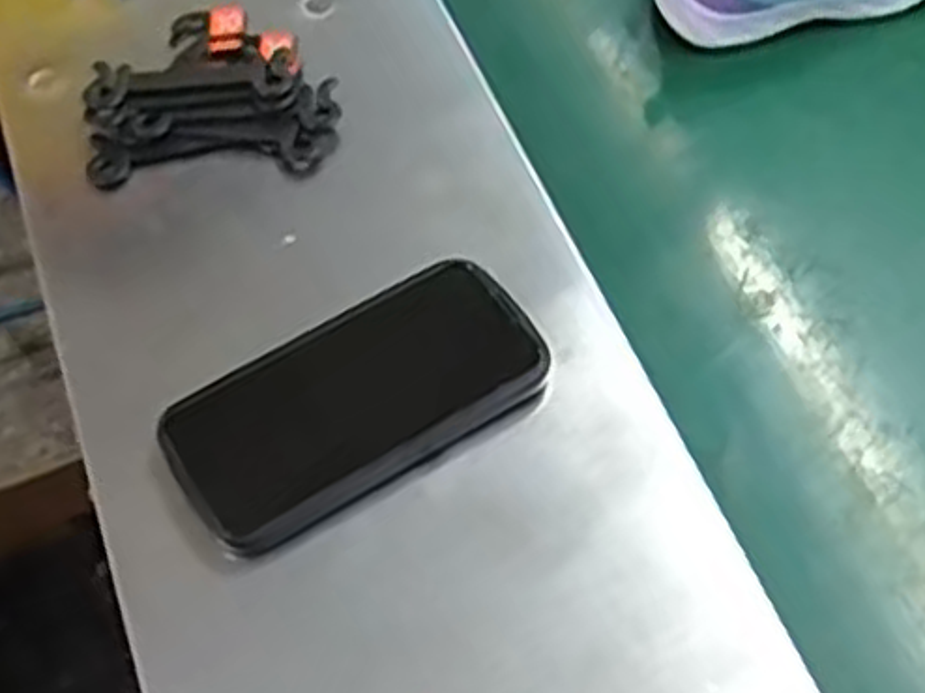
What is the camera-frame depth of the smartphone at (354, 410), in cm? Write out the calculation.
Opposite edges: (187, 499), (524, 311)
True span across the view ≈ 16.8 cm
Span in pixels = √((524 − 187)² + (499 − 311)²) = 386 px
Focal length ≈ 1160 px
Distance from the camera = focal length × true span ÷ span in pixels = 1160 × 16.8 ÷ 386 = 50.5 cm
